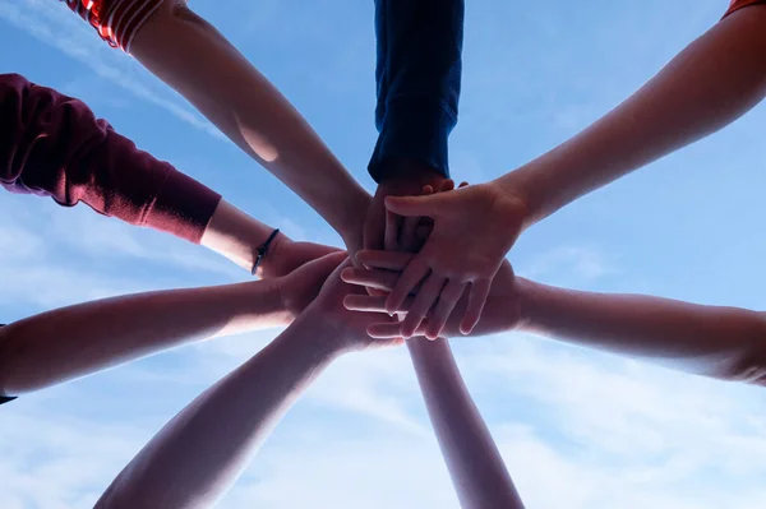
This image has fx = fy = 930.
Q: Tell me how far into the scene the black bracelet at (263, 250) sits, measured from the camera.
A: 98.3 cm
